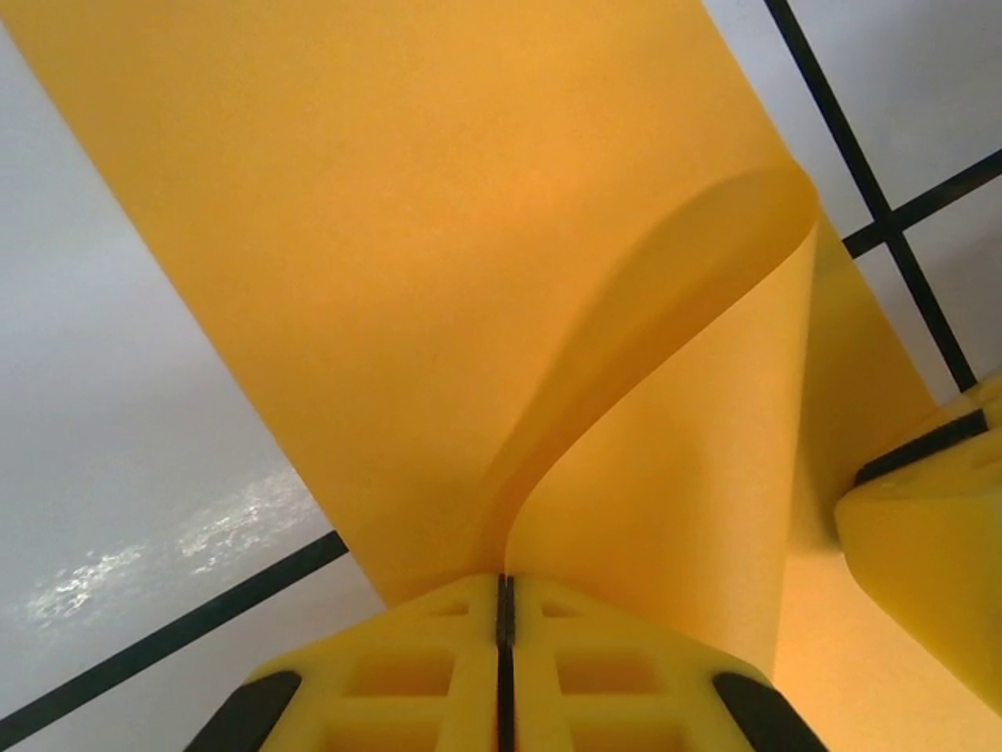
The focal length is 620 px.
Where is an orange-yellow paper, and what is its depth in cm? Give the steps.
Position in the image: (443, 223)
Edge pixels: (261, 413), (751, 92)
Apparent size = √((751 − 261)² + (413 − 92)²) = 586 px
Physical size ≈ 9.5 cm
Distance from the camera = focal length × physical size ÷ apparent size = 620 × 9.5 ÷ 586 = 10.1 cm
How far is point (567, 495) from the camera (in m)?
0.098
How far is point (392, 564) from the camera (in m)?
0.094
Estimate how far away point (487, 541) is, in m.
0.096
